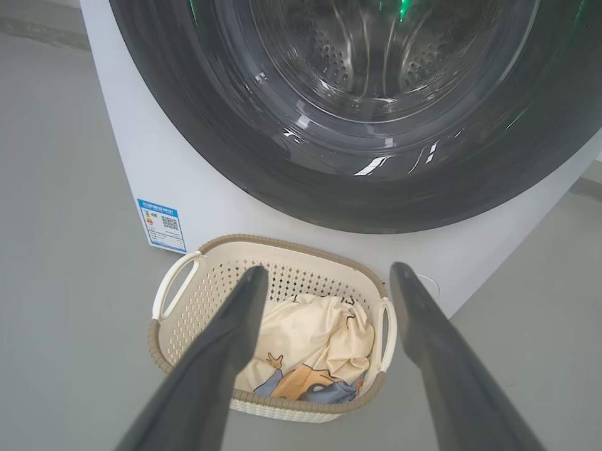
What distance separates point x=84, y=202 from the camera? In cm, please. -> 67.7 centimetres, roughly.
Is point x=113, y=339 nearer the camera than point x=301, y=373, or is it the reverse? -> I'd say point x=301, y=373.
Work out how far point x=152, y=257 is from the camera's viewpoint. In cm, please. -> The depth is 60.5 centimetres.
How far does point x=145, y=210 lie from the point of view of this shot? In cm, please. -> The depth is 53.2 centimetres.
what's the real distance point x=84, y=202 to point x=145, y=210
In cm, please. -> Around 24.2 centimetres.
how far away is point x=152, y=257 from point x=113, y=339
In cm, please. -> Estimated: 15.7 centimetres.
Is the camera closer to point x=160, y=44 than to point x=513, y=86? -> no
